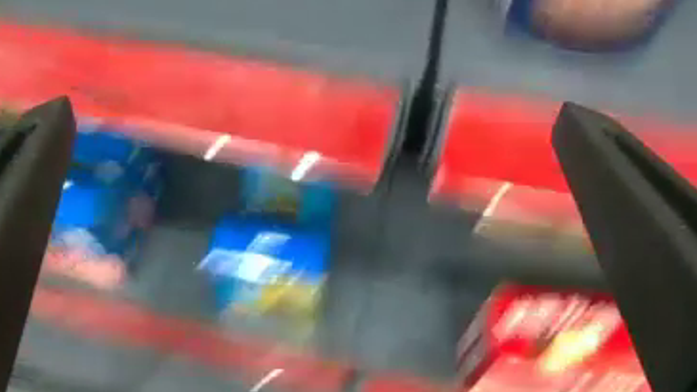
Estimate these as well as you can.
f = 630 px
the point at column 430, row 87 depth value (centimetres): 27
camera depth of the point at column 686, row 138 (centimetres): 25
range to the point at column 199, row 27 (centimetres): 26
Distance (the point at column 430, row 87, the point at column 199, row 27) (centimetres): 10
